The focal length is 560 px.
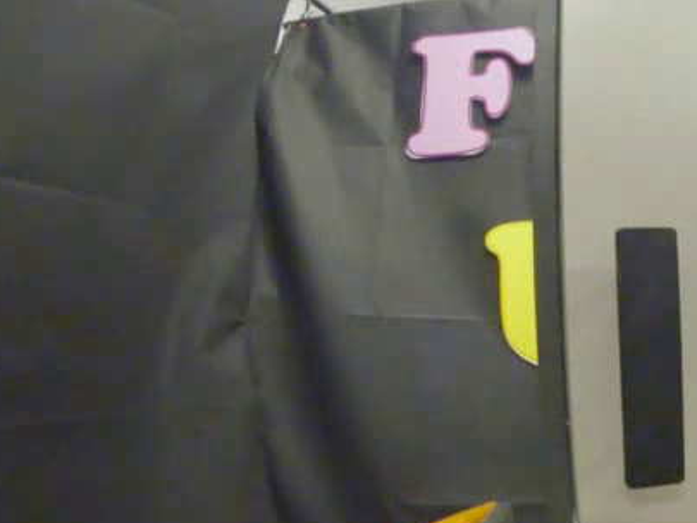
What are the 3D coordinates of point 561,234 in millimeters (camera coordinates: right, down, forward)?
(127, -18, 310)

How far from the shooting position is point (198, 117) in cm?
106.3

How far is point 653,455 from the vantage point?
0.899 ft

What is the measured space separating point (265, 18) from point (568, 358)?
4.002 ft

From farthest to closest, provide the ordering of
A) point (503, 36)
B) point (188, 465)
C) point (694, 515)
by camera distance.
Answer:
point (503, 36), point (188, 465), point (694, 515)

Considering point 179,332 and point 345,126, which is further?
point 345,126

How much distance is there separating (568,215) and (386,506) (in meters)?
0.865

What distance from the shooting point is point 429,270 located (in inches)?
40.00

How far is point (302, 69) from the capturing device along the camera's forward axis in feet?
4.094

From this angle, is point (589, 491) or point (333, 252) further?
point (333, 252)

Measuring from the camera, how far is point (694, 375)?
0.268 meters

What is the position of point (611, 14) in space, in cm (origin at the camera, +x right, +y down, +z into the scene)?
(16.5, -19.4, 30.9)

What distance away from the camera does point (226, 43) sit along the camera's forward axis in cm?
112.0

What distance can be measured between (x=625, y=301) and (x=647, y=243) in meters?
0.042

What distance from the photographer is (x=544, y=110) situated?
1.054ft

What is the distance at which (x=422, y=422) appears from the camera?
957mm

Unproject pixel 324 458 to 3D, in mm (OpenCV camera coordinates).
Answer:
(-81, 420, 1021)

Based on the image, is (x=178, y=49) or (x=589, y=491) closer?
(x=589, y=491)

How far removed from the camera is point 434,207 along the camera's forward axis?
1.047 meters

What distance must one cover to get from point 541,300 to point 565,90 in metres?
0.153

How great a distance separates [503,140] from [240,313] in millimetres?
652

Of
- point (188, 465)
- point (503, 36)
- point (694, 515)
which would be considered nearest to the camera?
point (694, 515)

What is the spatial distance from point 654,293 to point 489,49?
956 millimetres
